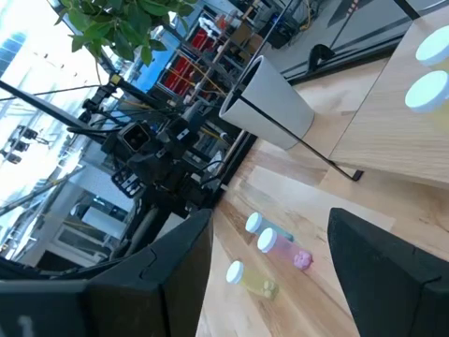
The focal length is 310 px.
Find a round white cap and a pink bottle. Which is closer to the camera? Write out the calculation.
Round white cap: at (440, 45), depth ≈ 19.1 cm
Pink bottle: at (275, 244), depth ≈ 33.3 cm
Compare the depths: 19.1 < 33.3
Answer: round white cap
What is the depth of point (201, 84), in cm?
362.4
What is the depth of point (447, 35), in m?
0.189
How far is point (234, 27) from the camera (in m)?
3.848
